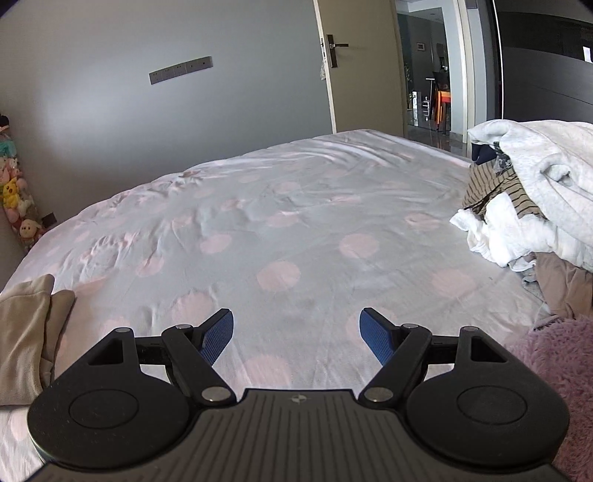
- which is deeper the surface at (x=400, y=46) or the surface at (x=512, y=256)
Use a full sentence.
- Depth comparison of the surface at (x=400, y=46) and the surface at (x=512, y=256): the farther is the surface at (x=400, y=46).
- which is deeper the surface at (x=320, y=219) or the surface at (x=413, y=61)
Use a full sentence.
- Depth comparison of the surface at (x=320, y=219) and the surface at (x=413, y=61): the farther is the surface at (x=413, y=61).
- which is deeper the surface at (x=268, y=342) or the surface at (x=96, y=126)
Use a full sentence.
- Depth comparison of the surface at (x=268, y=342) and the surface at (x=96, y=126): the farther is the surface at (x=96, y=126).
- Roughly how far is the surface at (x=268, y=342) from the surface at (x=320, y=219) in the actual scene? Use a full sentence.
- The real-world distance between the surface at (x=268, y=342) and the surface at (x=320, y=219) is approximately 0.31m.
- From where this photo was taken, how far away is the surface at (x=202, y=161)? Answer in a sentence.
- The distance between the camera and the surface at (x=202, y=161) comes out to 1.78m.
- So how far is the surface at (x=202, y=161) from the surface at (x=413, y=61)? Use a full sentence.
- Going straight from the surface at (x=202, y=161) to the surface at (x=413, y=61) covers 4.05m.
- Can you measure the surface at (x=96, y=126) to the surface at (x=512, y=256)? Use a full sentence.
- The segment joining the surface at (x=96, y=126) and the surface at (x=512, y=256) has a length of 2.17m.
